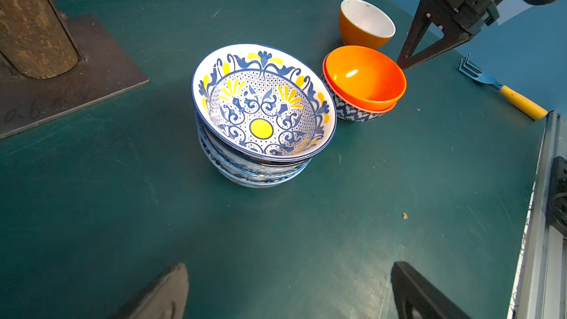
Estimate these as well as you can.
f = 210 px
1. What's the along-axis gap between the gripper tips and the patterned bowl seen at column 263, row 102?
0.151 meters
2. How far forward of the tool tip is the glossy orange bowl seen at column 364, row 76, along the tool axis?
0.264 meters
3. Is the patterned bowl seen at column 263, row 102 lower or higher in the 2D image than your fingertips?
higher
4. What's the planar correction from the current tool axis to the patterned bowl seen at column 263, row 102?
left: 0.028 meters, then up: 0.025 meters
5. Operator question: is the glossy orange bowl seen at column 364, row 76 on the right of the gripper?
yes
